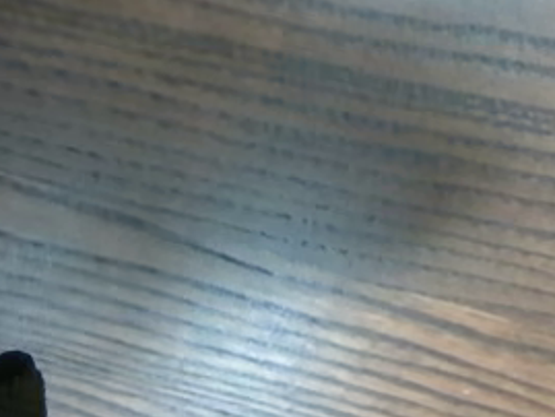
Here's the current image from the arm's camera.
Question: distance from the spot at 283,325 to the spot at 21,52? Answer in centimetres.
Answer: 8.8cm

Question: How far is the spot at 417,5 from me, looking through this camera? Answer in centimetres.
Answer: 13.6cm

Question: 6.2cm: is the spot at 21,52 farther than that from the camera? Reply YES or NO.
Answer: YES

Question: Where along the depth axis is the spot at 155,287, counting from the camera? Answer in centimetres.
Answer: 17.0cm

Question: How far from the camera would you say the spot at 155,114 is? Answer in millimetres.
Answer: 148mm

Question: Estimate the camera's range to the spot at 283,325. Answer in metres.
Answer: 0.175m

